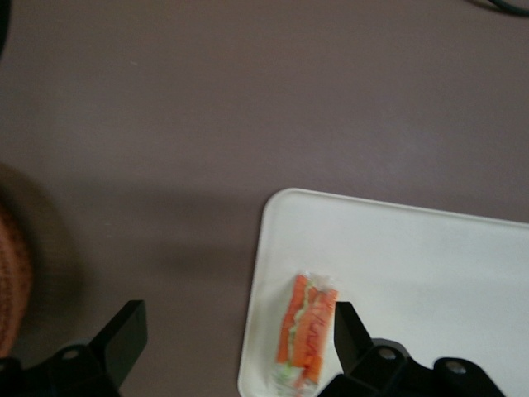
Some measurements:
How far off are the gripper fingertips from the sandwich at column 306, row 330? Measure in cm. approx 16.5 cm
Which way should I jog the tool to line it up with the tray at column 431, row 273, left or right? That's right.
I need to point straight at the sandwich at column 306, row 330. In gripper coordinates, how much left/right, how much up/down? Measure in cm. Shift 5.1 cm right and 9.2 cm down.
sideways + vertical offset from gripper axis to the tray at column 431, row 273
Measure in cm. Move 20.2 cm right and 6.2 cm down.
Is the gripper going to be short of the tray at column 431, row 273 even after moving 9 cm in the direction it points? Yes.
